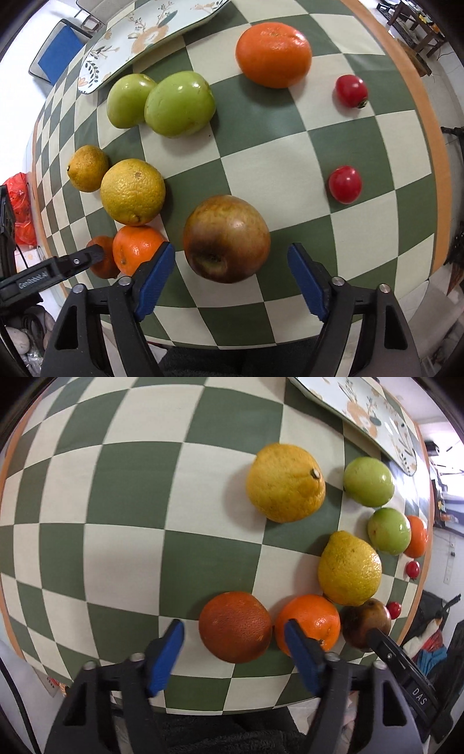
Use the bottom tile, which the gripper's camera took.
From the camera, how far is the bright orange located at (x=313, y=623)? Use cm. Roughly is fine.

12cm from the camera.

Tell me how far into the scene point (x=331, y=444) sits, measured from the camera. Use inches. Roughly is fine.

Point (x=331, y=444) sits about 5in away.

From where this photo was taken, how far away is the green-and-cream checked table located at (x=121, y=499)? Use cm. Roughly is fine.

The depth is 10cm.

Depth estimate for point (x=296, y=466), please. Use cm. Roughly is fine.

Around 8cm.

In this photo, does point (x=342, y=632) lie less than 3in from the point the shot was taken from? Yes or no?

no

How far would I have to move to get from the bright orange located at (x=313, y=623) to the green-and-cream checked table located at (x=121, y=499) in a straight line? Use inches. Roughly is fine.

Around 7in.

